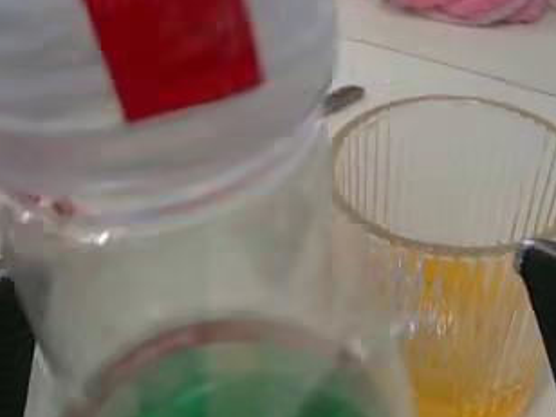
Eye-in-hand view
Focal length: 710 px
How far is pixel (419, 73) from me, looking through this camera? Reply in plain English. I'd estimate 394 mm.
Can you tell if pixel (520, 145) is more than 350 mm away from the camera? No
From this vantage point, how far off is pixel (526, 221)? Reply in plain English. I'd estimate 209 mm.
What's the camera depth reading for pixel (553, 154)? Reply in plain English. Pixel (553, 154) sits about 201 mm away.
